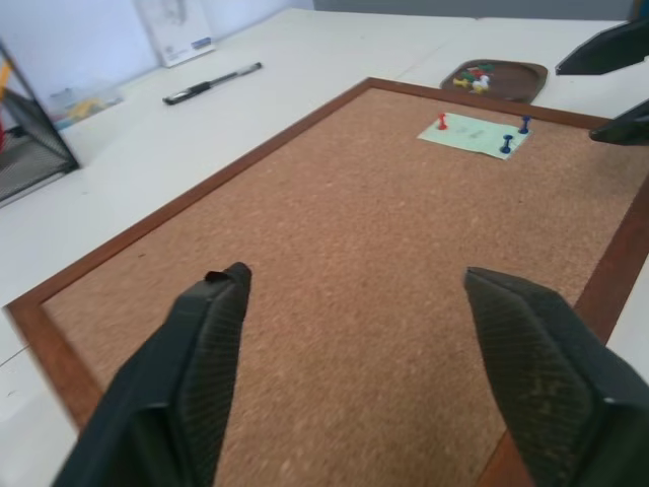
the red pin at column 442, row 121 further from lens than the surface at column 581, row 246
Yes
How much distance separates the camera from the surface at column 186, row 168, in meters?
About 0.377 meters.
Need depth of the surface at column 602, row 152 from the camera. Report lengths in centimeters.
The depth is 28.1 centimeters.
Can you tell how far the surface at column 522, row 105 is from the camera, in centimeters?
Maybe 34.4 centimeters.
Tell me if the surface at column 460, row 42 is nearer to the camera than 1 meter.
Yes
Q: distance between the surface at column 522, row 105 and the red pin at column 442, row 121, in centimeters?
About 7.1 centimeters, straight-line.
